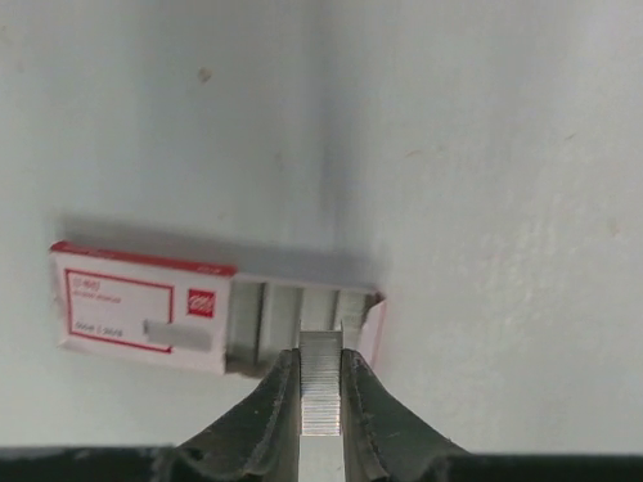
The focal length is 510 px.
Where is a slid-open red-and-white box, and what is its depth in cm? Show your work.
Position in the image: (187, 315)
Endpoints: (54, 294), (378, 342)
Span in pixels = sqrt((378 - 54)^2 + (342 - 294)^2) = 328 px
Actual span: about 12.3 cm
Depth = focal length * actual span / span in pixels = 510 * 12.3 / 328 = 19.1 cm
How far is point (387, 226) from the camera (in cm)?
17.4
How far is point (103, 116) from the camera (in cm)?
17.3
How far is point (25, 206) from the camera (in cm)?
18.7
